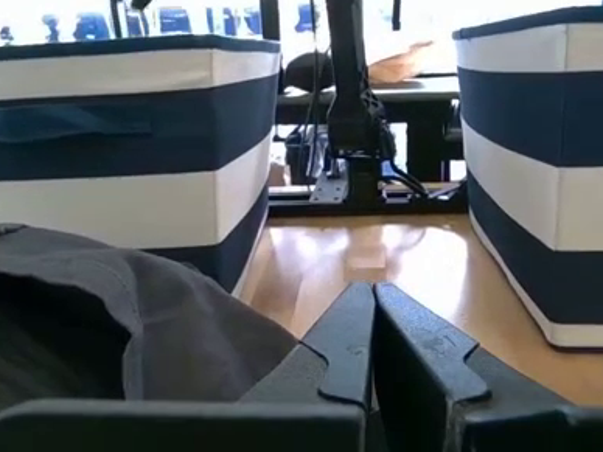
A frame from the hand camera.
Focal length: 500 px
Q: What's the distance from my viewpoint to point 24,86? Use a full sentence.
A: From where the picture was taken, point 24,86 is about 0.375 m away.
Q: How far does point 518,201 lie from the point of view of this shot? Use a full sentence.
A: From the lens, point 518,201 is about 0.457 m away.
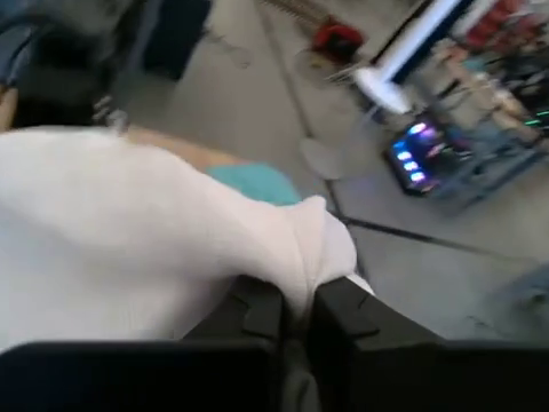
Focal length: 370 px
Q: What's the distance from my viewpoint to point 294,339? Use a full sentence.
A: From where the picture was taken, point 294,339 is about 0.086 m away.
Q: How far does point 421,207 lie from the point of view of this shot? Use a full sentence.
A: From the lens, point 421,207 is about 3.085 m away.
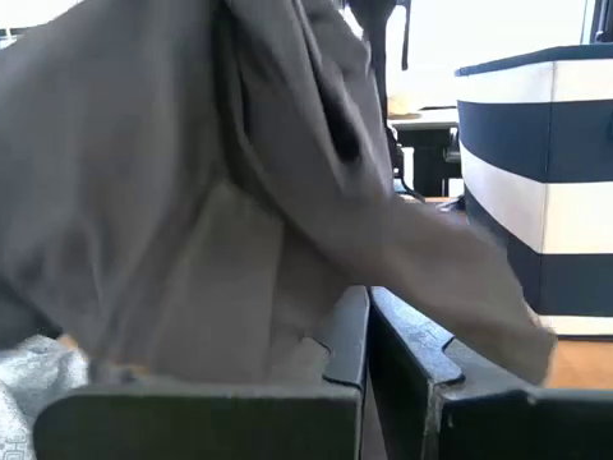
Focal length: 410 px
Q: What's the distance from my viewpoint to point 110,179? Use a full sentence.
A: From where the picture was taken, point 110,179 is about 0.117 m away.
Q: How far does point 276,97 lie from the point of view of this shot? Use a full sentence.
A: From the lens, point 276,97 is about 0.112 m away.
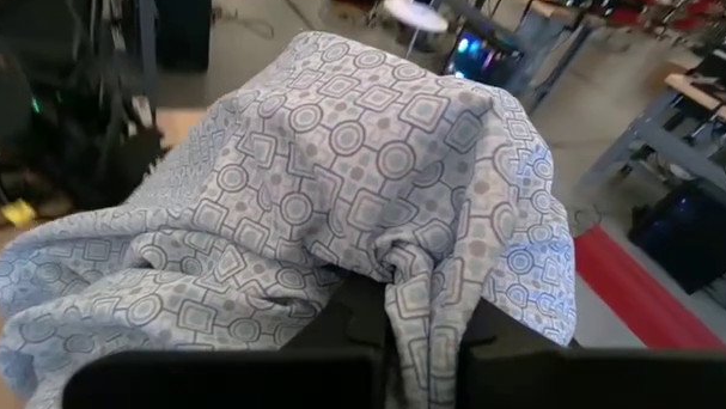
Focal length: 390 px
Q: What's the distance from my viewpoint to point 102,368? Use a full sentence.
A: From where the picture was taken, point 102,368 is about 0.034 m away.
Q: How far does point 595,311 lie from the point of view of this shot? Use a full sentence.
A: From the lens, point 595,311 is about 1.901 m away.
